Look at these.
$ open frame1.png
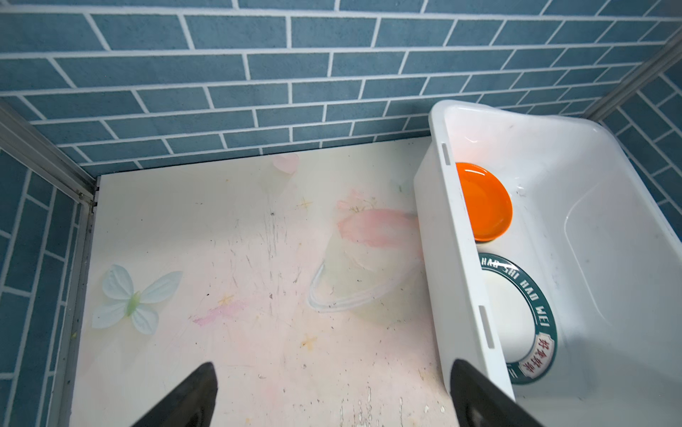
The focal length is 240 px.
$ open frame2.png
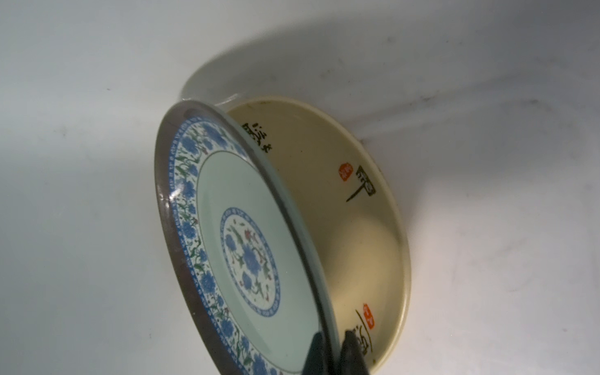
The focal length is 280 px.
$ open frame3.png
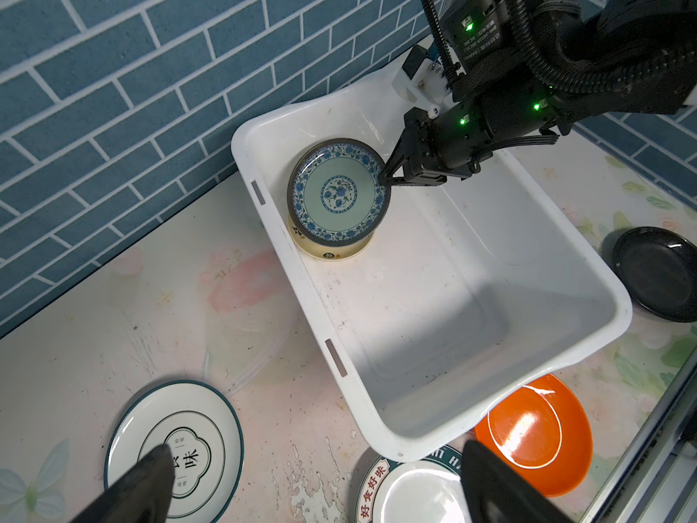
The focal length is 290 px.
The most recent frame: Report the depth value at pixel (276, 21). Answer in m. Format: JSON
{"result_m": 0.436}
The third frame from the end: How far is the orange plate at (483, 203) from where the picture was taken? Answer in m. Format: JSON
{"result_m": 0.449}
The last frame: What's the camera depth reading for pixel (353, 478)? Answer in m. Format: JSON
{"result_m": 0.369}
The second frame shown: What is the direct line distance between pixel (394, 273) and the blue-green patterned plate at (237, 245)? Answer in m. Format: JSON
{"result_m": 0.083}
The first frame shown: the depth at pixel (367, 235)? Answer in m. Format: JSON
{"result_m": 0.429}
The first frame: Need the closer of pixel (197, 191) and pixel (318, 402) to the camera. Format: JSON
{"result": "pixel (318, 402)"}
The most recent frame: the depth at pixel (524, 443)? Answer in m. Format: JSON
{"result_m": 0.409}
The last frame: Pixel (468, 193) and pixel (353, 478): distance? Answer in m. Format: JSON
{"result_m": 0.410}
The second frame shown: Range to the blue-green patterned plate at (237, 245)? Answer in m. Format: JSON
{"result_m": 0.154}
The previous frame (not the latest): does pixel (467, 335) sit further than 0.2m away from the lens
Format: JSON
{"result": false}
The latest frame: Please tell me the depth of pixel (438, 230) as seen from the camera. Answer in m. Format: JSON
{"result_m": 0.521}
